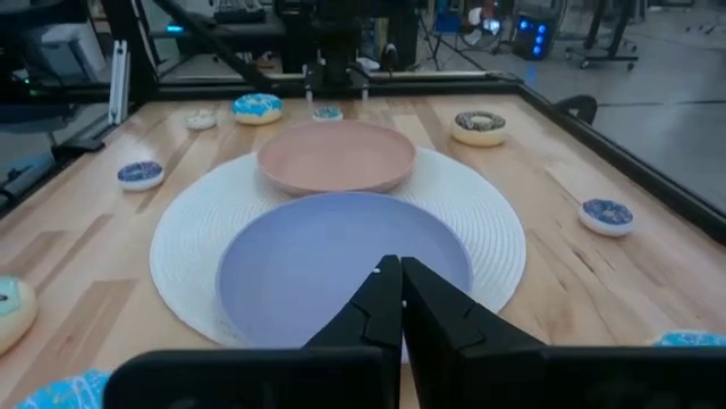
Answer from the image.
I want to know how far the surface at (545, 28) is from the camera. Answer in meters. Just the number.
3.505

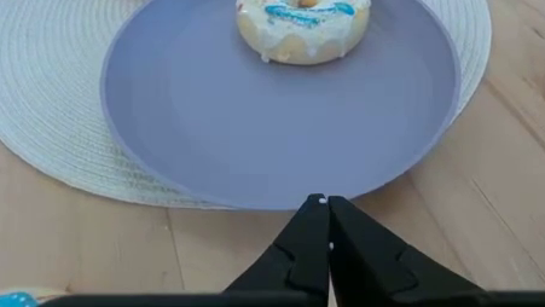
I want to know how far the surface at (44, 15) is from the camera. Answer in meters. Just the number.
0.287

